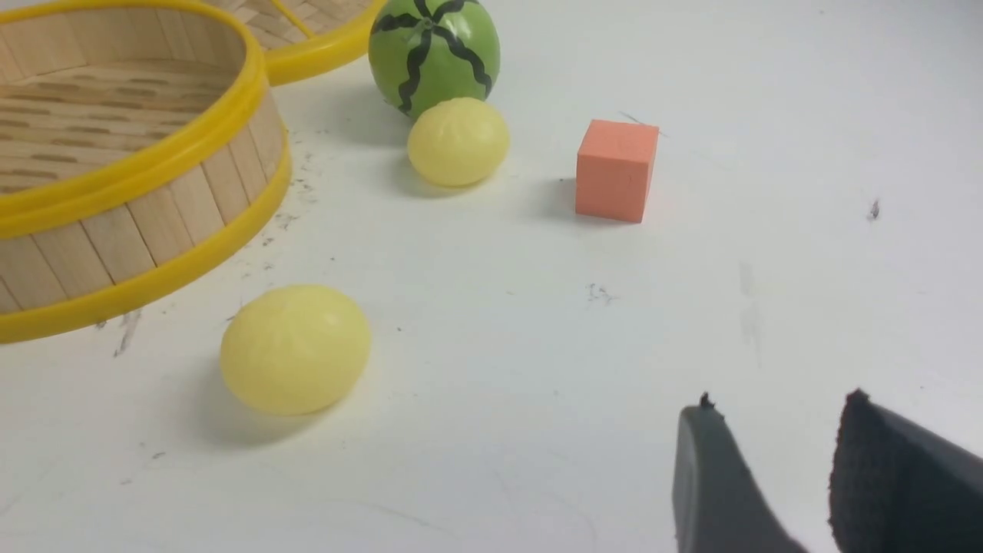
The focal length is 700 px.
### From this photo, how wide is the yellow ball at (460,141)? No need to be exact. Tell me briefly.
The yellow ball at (460,141): about 5 centimetres.

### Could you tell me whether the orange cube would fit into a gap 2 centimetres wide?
no

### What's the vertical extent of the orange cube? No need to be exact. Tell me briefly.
Its top is 4 centimetres up.

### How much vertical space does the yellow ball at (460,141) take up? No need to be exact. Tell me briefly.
Its top is 4 centimetres up.

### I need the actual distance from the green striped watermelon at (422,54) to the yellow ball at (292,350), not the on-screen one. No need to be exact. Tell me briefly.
About 19 centimetres apart.

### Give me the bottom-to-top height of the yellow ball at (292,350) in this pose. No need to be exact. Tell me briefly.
It's 4 centimetres tall.

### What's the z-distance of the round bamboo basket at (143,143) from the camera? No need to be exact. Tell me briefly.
36 centimetres from the camera.

